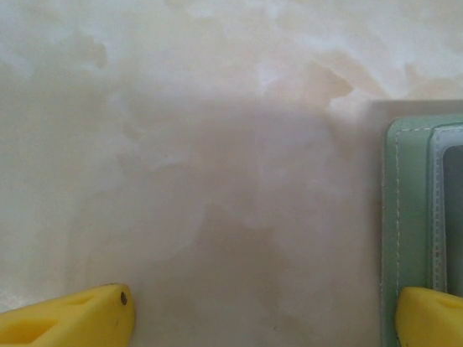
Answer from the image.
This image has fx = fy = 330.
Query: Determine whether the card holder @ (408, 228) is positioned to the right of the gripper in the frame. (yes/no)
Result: Yes
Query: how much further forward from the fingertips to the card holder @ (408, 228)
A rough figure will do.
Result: Approx. 1 cm
